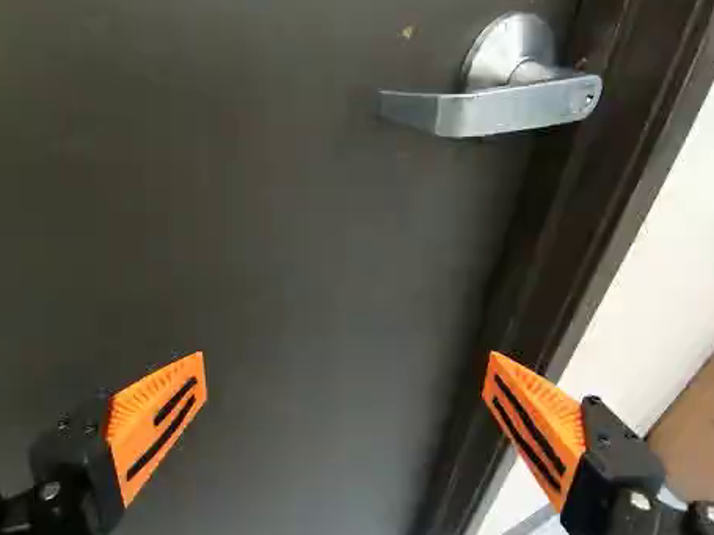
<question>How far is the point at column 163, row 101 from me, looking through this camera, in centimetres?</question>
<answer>It's roughly 18.7cm from the lens.</answer>
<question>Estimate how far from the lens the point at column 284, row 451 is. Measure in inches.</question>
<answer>Its depth is about 14.5in.</answer>
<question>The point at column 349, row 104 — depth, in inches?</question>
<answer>Roughly 9.3in.</answer>
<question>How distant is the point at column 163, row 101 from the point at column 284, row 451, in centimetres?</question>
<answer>roughly 32.9cm</answer>
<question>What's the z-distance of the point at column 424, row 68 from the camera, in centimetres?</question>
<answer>Maybe 25.2cm.</answer>
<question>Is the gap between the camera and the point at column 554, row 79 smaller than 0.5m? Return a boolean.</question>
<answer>True</answer>
